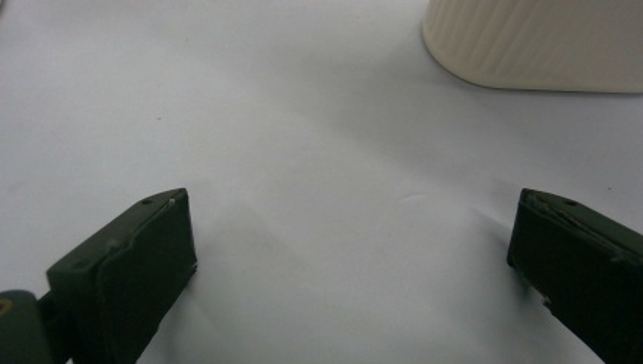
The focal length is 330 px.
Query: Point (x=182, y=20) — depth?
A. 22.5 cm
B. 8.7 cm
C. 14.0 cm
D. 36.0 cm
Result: C
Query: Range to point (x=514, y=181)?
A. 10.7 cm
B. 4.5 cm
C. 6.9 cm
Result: A
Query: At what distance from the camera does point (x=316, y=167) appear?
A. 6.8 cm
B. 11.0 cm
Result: B
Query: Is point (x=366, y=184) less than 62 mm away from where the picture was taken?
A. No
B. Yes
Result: A
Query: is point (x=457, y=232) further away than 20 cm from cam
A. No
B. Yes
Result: A
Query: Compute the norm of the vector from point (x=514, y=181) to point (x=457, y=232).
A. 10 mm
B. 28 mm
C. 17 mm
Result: B
